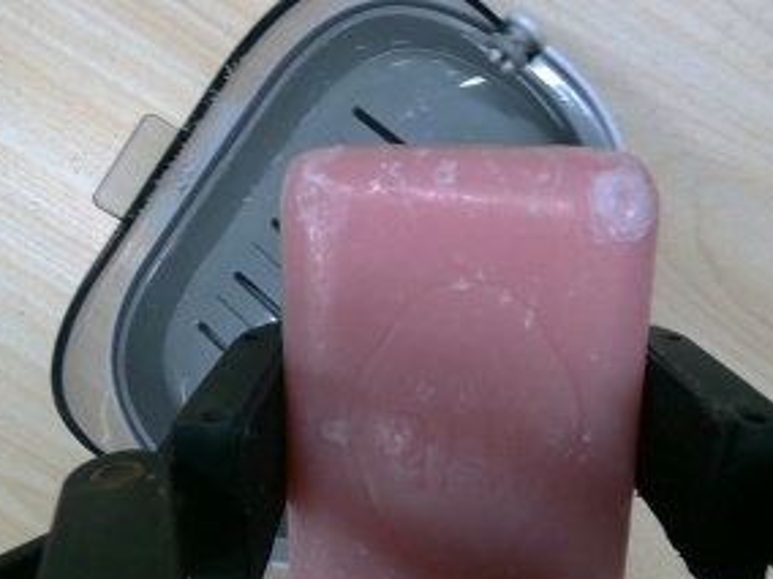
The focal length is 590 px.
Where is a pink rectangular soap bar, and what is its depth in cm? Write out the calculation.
Pixel: (466, 251)
Edges: (289, 396), (638, 396)
Span in pixels = 638 - 289 = 349 px
Actual span ~ 4.9 cm
Distance from the camera = focal length * actual span / span in pixels = 590 * 4.9 / 349 = 8.3 cm
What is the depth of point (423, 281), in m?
0.078
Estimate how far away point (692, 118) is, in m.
0.161
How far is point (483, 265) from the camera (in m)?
0.077
